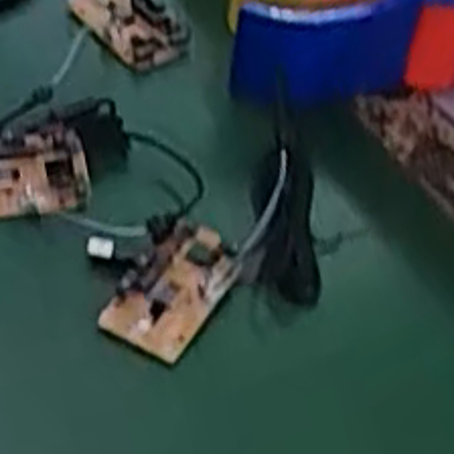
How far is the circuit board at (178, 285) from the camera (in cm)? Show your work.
Edges: (214, 230), (131, 348)
True span ≈ 7.2 cm
Apparent span = √((214 - 131)² + (348 - 230)²) = 144 px
Focal length ≈ 1190 px
Distance = focal length × true span / apparent span = 1190 × 7.2 / 144 = 59.5 cm
